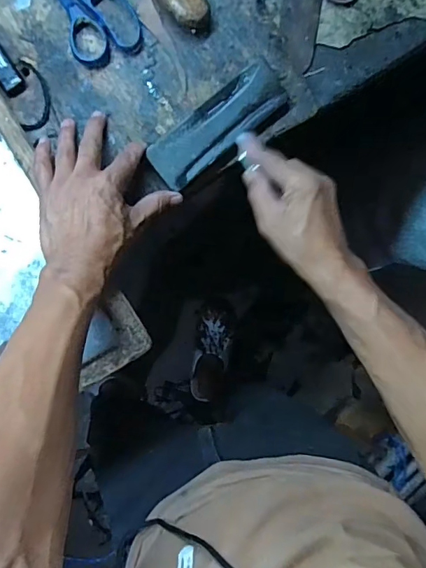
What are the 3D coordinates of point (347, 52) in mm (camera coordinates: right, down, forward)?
(141, -244, 512)

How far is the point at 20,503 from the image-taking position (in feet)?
0.815

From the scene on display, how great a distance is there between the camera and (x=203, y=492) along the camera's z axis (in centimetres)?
47.7

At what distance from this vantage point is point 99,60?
47.4cm

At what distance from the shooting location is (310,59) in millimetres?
509

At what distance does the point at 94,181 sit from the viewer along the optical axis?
0.411 metres

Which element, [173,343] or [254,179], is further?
[173,343]

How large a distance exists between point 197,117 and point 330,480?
0.371 m

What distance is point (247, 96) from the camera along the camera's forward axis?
47.7 cm

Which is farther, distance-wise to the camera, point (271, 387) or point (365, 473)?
point (271, 387)

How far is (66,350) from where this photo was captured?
328mm

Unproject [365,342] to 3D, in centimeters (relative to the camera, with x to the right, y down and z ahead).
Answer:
(13.2, 5.1, 41.2)

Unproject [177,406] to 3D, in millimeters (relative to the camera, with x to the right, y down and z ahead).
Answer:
(-102, 347, 1335)

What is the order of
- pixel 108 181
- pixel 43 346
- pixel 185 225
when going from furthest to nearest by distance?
pixel 185 225
pixel 108 181
pixel 43 346

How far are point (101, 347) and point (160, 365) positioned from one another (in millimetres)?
929

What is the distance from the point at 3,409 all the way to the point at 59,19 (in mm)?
388

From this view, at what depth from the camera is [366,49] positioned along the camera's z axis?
0.511 m

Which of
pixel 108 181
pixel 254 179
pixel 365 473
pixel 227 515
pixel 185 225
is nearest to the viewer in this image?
pixel 227 515

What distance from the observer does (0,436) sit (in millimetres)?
265

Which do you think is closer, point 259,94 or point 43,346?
point 43,346

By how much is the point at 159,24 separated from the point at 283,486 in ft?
1.500

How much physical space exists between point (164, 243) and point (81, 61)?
85.7 centimetres

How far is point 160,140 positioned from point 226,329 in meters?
0.888
